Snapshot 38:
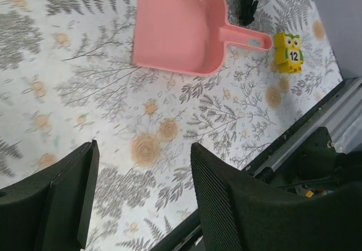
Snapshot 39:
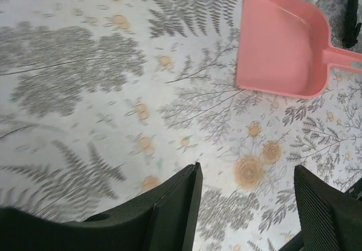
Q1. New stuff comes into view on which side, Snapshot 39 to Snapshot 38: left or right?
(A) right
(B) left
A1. (A) right

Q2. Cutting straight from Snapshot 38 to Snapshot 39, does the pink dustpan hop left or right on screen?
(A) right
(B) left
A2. (A) right

